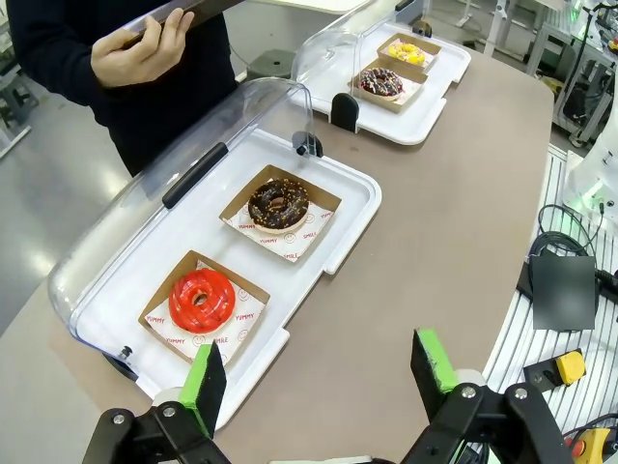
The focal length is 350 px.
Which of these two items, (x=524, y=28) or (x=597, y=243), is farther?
(x=524, y=28)

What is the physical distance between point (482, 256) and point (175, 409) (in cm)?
52.0

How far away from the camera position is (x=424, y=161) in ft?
1.989

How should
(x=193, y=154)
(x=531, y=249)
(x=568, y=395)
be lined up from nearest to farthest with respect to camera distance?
1. (x=193, y=154)
2. (x=568, y=395)
3. (x=531, y=249)

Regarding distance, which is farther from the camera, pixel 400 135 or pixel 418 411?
pixel 400 135

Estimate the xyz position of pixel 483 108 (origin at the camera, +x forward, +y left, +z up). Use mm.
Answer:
(692, -399, 291)

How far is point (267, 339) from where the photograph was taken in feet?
1.445

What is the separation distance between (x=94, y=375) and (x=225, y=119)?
0.413 metres

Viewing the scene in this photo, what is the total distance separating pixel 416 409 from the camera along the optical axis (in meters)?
0.396

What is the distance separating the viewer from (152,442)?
84mm

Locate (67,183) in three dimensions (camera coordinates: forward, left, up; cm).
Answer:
(188.5, 157.5, 34.9)

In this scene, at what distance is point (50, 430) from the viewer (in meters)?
0.373

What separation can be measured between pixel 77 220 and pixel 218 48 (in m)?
1.591

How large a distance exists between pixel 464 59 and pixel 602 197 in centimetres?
50.8

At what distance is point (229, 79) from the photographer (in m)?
0.754

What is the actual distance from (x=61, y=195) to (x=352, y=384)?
2.208 meters

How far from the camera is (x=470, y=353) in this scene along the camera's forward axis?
1.406 ft

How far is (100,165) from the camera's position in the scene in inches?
76.17

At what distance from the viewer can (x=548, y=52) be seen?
1993 mm

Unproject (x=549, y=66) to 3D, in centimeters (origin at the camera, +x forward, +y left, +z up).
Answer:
(202.3, -188.1, 132.6)

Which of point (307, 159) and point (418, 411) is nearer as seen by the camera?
point (418, 411)

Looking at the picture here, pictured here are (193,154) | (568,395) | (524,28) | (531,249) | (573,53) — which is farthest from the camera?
(524,28)

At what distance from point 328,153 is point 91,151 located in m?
2.106
